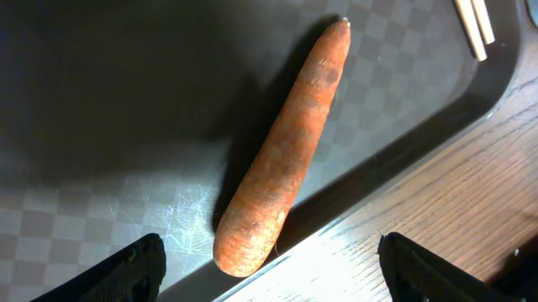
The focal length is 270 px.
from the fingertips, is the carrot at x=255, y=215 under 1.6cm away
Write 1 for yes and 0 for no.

0

